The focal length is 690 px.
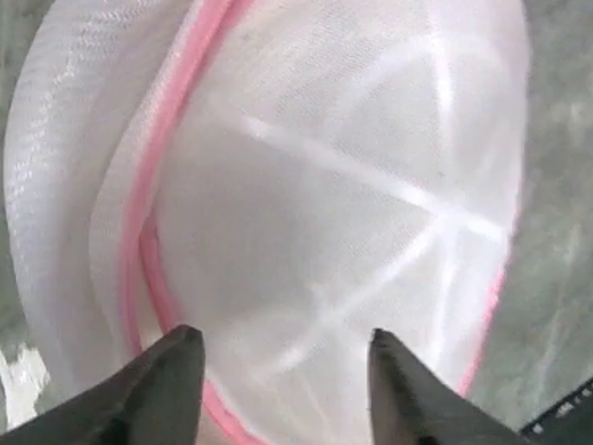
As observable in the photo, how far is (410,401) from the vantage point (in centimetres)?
9.8

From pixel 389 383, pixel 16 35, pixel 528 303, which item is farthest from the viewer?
pixel 528 303

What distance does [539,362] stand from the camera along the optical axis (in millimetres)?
304

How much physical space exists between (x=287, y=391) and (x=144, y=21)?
3.75 inches

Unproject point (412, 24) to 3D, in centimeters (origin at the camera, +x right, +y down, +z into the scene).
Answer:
(2.8, -4.8, 16.9)

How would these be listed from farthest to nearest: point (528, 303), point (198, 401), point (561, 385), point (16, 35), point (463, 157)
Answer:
1. point (561, 385)
2. point (528, 303)
3. point (463, 157)
4. point (16, 35)
5. point (198, 401)

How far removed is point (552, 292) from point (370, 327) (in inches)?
5.77

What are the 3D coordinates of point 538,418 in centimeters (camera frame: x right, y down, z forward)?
(11.3, 9.2, 31.4)

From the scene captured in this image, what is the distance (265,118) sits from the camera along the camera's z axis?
0.157 m

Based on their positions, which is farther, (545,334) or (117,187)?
(545,334)

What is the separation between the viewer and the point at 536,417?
1.022 ft

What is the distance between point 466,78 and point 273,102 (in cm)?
5.6

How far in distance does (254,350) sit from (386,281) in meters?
0.040

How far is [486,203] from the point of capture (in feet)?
0.645

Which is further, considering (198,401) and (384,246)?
(384,246)

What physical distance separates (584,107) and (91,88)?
0.214 metres

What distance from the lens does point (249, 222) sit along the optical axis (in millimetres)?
160

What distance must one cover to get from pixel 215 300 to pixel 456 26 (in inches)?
3.62

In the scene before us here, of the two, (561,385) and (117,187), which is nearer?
(117,187)

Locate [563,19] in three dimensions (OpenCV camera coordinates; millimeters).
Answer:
(102, -77, 262)

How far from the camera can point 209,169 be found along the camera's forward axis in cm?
15.4

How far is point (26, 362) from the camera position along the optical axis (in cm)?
17.8

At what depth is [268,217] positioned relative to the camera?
16.2 centimetres
